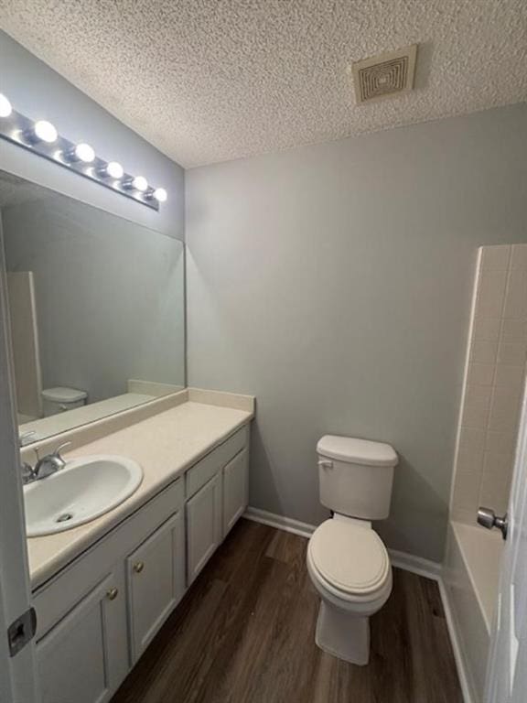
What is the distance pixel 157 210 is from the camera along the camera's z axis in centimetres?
188

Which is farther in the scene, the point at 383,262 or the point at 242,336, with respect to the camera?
the point at 242,336

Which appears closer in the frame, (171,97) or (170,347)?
(171,97)

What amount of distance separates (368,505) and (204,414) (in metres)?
1.08

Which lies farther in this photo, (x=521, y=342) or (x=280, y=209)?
(x=280, y=209)

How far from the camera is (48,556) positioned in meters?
0.80

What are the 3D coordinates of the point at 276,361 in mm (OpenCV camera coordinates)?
(85, 61, 1911)

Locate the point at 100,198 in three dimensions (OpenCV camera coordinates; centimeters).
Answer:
(-84, -79, 154)

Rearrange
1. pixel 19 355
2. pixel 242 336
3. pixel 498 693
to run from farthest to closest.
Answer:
pixel 242 336 > pixel 19 355 > pixel 498 693

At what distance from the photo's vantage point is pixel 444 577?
1609mm

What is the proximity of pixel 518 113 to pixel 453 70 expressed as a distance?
42cm

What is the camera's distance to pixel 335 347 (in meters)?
1.76

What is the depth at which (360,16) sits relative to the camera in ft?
3.27

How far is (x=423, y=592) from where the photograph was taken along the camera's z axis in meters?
1.58

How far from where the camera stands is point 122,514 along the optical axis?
100 cm

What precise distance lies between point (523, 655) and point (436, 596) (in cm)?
150

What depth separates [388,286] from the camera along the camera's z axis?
63.7 inches

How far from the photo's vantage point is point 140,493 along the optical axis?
1084mm

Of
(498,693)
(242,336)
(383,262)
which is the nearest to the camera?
(498,693)

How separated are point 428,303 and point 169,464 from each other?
1484 millimetres

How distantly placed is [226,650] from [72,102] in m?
2.49

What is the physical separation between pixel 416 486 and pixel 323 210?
1637 millimetres

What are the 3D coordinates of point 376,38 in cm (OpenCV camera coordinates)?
(40, -112, 107)
